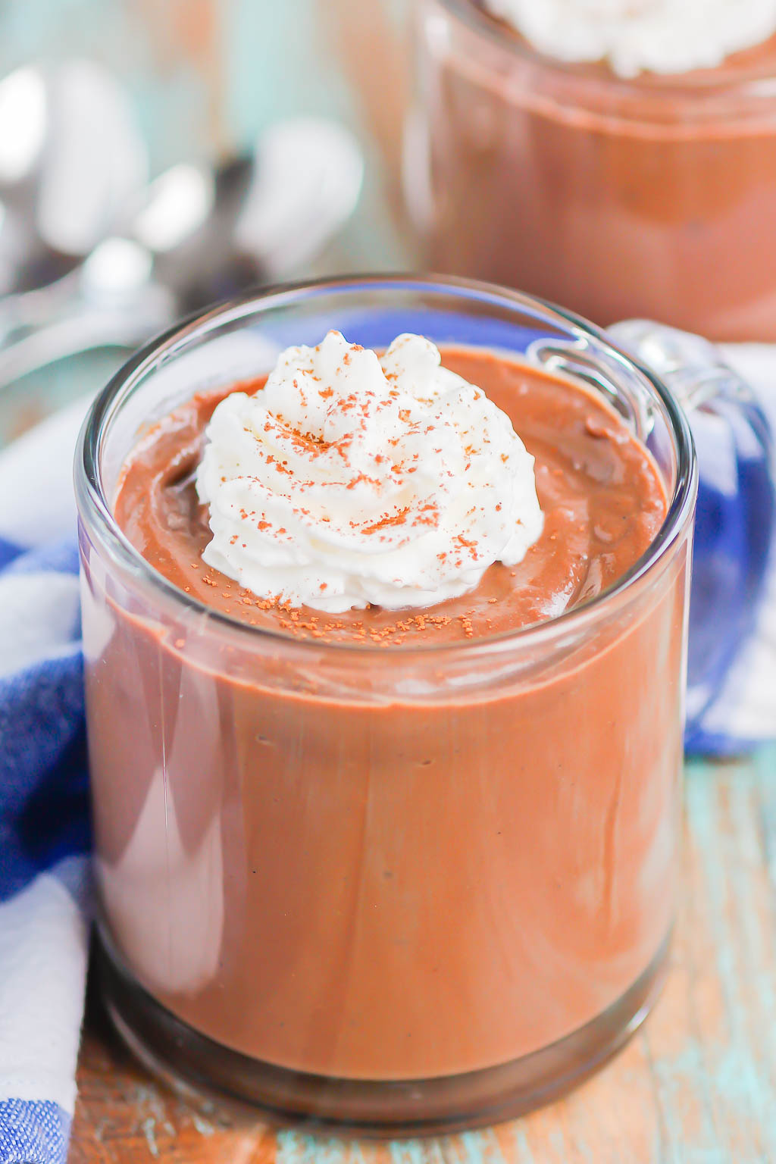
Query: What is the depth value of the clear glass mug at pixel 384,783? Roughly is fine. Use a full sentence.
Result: The clear glass mug at pixel 384,783 has a depth from the camera of 29 centimeters.
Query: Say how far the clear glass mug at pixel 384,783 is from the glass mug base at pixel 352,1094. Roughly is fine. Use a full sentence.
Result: The distance separating the clear glass mug at pixel 384,783 and the glass mug base at pixel 352,1094 is roughly 6 centimeters.
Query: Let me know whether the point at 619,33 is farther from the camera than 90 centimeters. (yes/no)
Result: No
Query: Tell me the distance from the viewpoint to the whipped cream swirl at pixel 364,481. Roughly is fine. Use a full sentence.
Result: The depth of the whipped cream swirl at pixel 364,481 is 31 centimeters.
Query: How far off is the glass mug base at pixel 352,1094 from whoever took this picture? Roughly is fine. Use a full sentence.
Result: The glass mug base at pixel 352,1094 appears at a camera distance of 32 centimeters.
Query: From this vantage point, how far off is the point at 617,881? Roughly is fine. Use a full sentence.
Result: The point at 617,881 has a depth from the camera of 32 centimeters.
